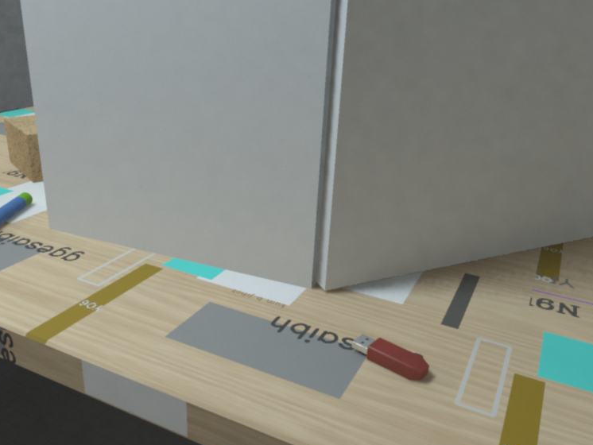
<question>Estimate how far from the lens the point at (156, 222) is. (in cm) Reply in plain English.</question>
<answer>Maybe 46.4 cm.</answer>
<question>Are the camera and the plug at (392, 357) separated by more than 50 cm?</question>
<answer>No.</answer>
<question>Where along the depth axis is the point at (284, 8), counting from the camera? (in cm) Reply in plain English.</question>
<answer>36.7 cm.</answer>
